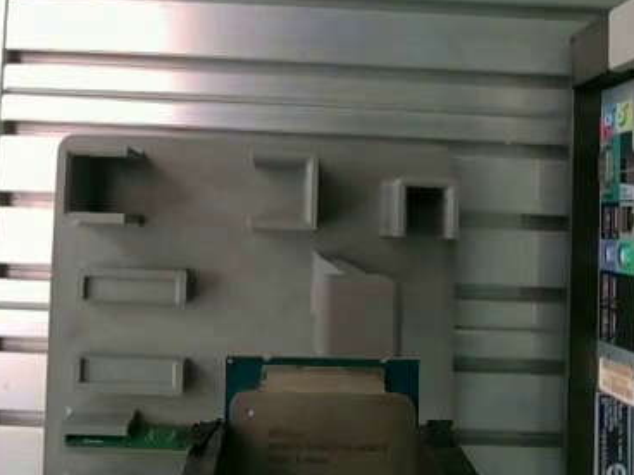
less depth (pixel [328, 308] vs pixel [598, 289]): Pixel [328, 308].
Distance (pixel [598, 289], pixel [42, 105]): 31.7 cm.
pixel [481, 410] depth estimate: 38.8 cm.
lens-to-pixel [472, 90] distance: 38.2 cm.
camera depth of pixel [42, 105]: 36.8 cm.
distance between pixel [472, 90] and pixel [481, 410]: 17.7 cm.
